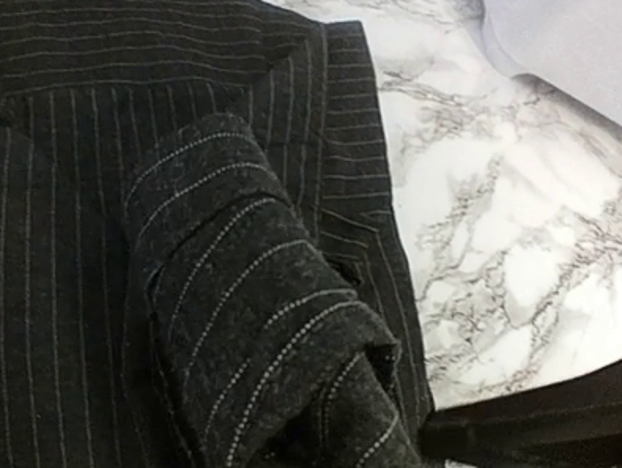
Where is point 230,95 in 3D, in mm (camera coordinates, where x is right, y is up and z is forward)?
(-46, 81, 300)

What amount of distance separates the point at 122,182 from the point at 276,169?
0.084 m

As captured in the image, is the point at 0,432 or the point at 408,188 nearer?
the point at 0,432

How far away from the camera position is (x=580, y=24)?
36.4 centimetres

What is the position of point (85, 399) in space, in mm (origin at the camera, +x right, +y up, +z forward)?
(-94, -69, 201)

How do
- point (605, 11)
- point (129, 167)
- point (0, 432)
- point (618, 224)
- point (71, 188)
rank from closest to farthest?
point (0, 432) < point (71, 188) < point (129, 167) < point (605, 11) < point (618, 224)

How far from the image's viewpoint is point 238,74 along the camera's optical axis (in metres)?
0.313

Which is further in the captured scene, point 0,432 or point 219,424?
point 0,432

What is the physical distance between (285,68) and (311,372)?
28.0 cm

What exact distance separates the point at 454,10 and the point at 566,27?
4.73 inches

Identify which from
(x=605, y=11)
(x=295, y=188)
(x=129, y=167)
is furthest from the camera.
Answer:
(x=605, y=11)

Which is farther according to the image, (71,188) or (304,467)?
(71,188)

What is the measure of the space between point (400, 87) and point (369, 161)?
0.299 feet

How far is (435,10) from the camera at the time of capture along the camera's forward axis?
446mm

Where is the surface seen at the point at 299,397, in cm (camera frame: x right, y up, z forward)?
(-0.1, -2.5, 7.8)

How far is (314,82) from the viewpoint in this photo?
33.1cm

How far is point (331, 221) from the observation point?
0.297 metres

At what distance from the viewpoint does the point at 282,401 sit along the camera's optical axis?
3.09 inches

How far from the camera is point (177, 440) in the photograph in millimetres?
215

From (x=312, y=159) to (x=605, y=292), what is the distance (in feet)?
0.903

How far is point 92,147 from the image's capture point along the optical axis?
25.3cm

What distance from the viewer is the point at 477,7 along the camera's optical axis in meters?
0.482

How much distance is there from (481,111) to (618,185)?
181mm
